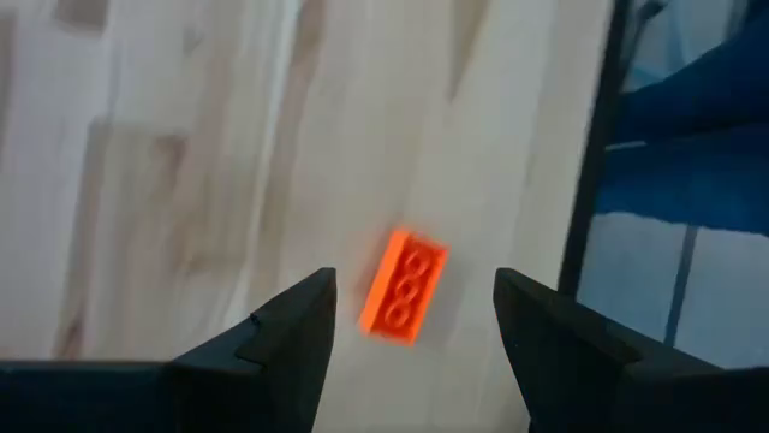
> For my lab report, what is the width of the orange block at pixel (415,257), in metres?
Somewhere near 0.036 metres.
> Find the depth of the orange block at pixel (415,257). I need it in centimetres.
24.1 centimetres, roughly.
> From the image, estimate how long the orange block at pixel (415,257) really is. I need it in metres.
Estimated 0.064 metres.
